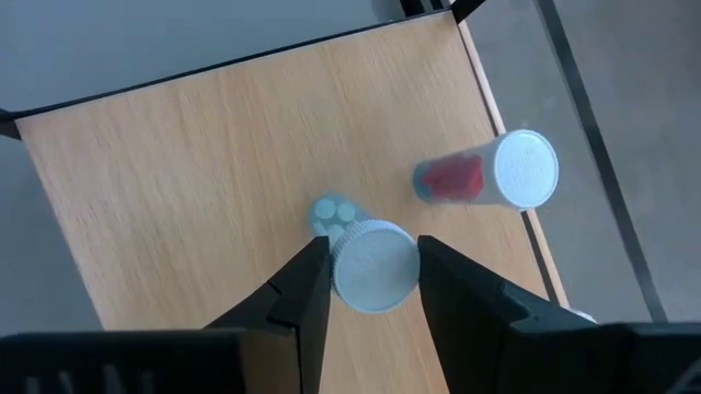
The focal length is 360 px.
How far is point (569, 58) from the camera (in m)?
1.349
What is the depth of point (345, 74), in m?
0.165
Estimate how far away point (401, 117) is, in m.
0.171
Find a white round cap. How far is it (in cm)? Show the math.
Location: (527, 167)
Edges: (526, 130), (526, 208)
Span in the image = 208 - 130 = 78 px
True span ≈ 2.5 cm
Depth = focal length × true span / span in the image = 360 × 2.5 / 78 = 11.5 cm
